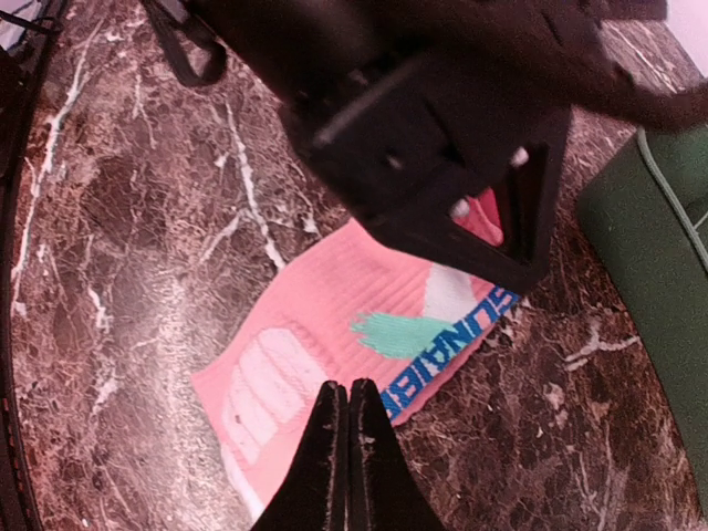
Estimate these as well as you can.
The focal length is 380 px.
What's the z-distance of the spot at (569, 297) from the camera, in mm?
198 mm or so.
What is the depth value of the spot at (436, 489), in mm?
The camera is 170 mm from the spot at (436, 489).
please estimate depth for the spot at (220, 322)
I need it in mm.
Maybe 193 mm.
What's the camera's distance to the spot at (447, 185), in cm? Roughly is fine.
Estimated at 8 cm.
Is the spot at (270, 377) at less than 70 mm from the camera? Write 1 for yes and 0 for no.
0
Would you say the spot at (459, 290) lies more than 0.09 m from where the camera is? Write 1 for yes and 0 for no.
1
